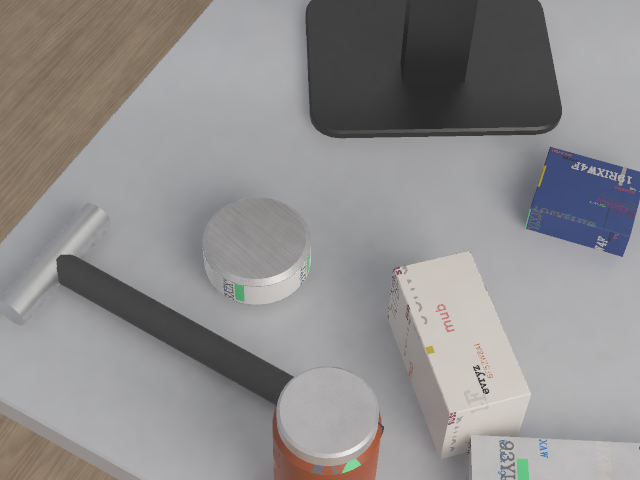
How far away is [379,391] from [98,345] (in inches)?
8.57

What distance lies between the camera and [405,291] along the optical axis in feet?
3.05

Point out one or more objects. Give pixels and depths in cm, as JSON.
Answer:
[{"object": "can", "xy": [257, 250], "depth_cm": 99.3}]

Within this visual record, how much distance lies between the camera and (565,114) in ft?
3.69

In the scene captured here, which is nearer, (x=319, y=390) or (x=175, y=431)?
(x=319, y=390)

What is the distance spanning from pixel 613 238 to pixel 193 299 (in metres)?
0.34

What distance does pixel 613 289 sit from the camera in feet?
3.35

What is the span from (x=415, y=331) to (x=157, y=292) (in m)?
0.22

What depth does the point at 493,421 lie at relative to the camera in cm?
90.5

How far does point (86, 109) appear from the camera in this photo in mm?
2354

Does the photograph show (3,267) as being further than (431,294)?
Yes

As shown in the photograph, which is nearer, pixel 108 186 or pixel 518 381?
pixel 518 381

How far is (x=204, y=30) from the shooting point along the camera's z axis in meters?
1.17

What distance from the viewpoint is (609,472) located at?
89.3 cm

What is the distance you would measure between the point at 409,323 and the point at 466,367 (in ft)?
0.19

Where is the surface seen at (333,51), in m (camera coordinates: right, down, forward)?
(0.012, -0.169, 1.149)

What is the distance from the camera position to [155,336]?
974 mm

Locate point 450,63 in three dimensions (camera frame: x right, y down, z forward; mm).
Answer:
(113, -153, 1110)
